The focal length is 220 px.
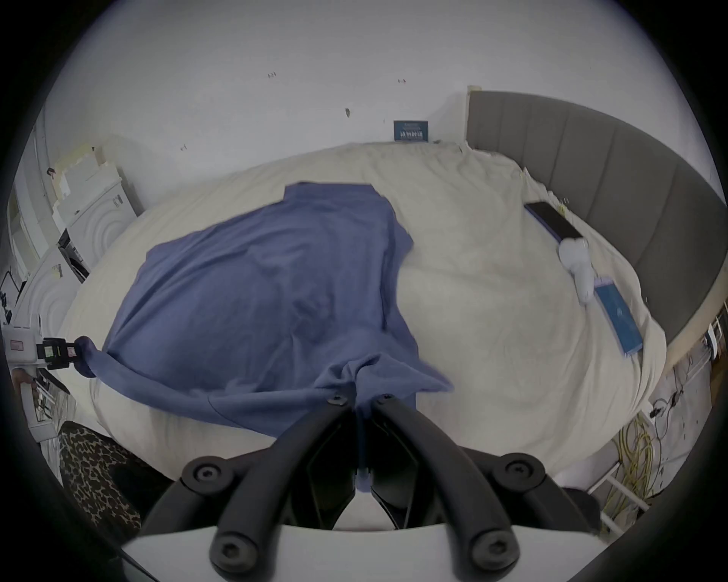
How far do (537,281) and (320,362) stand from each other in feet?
1.045

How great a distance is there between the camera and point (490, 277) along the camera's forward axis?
26.9 centimetres

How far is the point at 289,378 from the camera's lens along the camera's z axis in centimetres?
20.0

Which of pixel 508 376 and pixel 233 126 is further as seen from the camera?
pixel 233 126

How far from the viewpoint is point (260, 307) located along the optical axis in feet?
0.861

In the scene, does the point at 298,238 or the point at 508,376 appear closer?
the point at 508,376

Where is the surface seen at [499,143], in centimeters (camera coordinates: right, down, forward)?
(49.4, -54.1, 56.0)

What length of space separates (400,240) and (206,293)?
0.318 metres

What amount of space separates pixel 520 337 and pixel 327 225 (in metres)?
0.335

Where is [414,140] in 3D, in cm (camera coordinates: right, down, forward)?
(26.2, -78.3, 92.0)

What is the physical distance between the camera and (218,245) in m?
0.360

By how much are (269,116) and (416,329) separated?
1.193m

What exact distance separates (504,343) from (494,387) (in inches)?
2.16

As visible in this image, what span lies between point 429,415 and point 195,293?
0.376 metres

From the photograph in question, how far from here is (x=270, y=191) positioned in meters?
0.531

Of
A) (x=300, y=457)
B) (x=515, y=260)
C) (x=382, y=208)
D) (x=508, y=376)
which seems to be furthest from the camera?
(x=382, y=208)

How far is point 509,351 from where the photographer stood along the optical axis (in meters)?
0.200

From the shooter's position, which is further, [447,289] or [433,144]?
[433,144]

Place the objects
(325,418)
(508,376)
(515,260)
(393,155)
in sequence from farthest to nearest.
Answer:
(393,155) > (515,260) > (508,376) > (325,418)

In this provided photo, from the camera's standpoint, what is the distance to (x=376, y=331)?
0.726 feet

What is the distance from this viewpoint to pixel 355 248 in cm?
31.7

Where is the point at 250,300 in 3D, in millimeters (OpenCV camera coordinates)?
(-156, 12, 270)

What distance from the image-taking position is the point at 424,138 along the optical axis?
0.911 m
